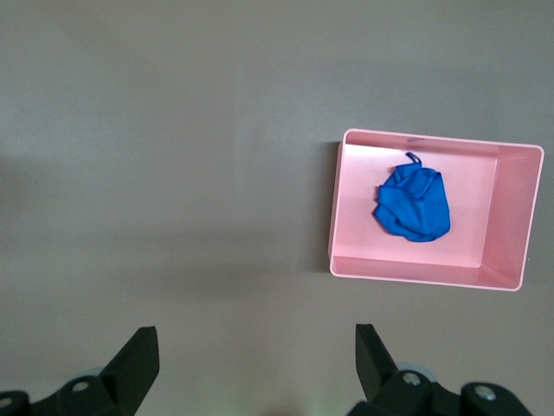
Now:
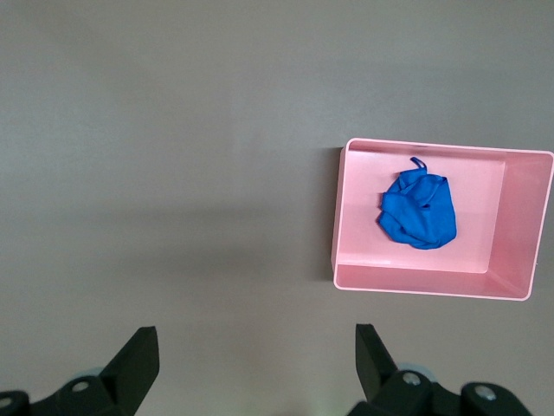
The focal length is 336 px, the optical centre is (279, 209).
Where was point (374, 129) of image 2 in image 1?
[371, 125]
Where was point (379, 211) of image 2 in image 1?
[375, 203]
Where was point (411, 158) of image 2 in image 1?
[406, 153]
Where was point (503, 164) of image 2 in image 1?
[495, 160]
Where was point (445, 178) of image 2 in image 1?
[439, 173]
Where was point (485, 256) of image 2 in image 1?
[478, 250]
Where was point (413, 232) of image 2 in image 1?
[408, 224]
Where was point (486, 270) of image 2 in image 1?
[479, 265]
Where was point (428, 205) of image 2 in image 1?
[423, 198]
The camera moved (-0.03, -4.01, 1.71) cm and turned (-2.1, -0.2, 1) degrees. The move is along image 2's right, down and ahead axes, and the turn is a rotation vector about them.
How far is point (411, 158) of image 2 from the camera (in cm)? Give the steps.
Same point in image 1: (406, 153)
Lens distortion: small
With the camera's turn undone = (406, 153) rotated by (2.1, 0.2, -1) degrees = (407, 138)
Shift in y = 138 - 158 = -20 px
Pixels from centre = 138 - 209 = -71 px
Depth = (focal length * move down - pixels from centre * move ahead) / shift = (336 * (-4.01) - (-71) * 1.71) / (-20) = (-1347.36 - (-121.41)) / (-20) = -1225.95 / (-20) = 61.3 cm
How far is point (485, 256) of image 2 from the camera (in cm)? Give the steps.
Same point in image 1: (478, 250)
Lens distortion: small
With the camera's turn undone = (478, 250) rotated by (2.1, 0.2, -1) degrees = (479, 234)
Shift in y = 234 - 256 = -22 px
Pixels from centre = 234 - 209 = 25 px
Depth = (focal length * move down - pixels from centre * move ahead) / shift = (336 * (-4.01) - 25 * 1.71) / (-22) = (-1347.36 - 42.75) / (-22) = -1390.11 / (-22) = 63.2 cm
